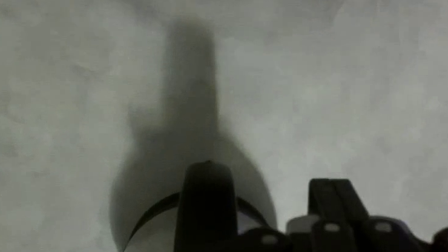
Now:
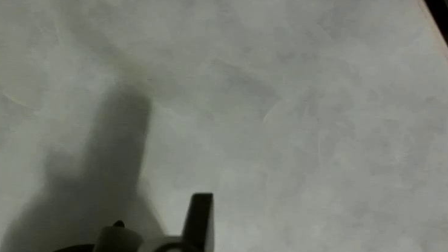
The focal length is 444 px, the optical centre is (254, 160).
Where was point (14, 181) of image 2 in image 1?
[106, 143]
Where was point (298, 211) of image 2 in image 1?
[390, 117]
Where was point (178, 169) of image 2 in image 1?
[255, 99]
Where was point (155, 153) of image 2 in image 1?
[229, 87]
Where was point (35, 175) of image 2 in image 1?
[123, 134]
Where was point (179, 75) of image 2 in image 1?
[233, 0]
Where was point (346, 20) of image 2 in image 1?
out of view
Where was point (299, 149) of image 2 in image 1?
[379, 49]
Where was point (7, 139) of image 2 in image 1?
[90, 105]
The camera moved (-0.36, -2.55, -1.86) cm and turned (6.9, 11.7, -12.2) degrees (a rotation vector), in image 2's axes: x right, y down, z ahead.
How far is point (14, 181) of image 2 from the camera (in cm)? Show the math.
Same point in image 1: (106, 143)
Lens distortion: small
Without the rotation = (106, 143) rotated by (-6.9, -11.7, 12.2) degrees = (-1, 153)
Shift in y = 153 − 181 = -28 px
Pixels from centre = 153 − 160 = -7 px
Depth = (focal length × move down − pixels from centre × move ahead) ÷ shift = (444 × (-2.55) − (-7) × (-1.86)) ÷ (-28) = (-1132.2 − 13.02) ÷ (-28) = -1145.22 ÷ (-28) = 40.9 cm
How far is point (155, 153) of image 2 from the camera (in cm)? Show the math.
Same point in image 1: (229, 87)
Lens distortion: small
Without the rotation = (229, 87) rotated by (-6.9, -11.7, 12.2) degrees = (148, 126)
Shift in y = 126 − 153 = -27 px
Pixels from centre = 126 − 160 = -34 px
Depth = (focal length × move down − pixels from centre × move ahead) ÷ shift = (444 × (-2.55) − (-34) × (-1.86)) ÷ (-27) = (-1132.2 − 63.24) ÷ (-27) = -1195.44 ÷ (-27) = 44.3 cm
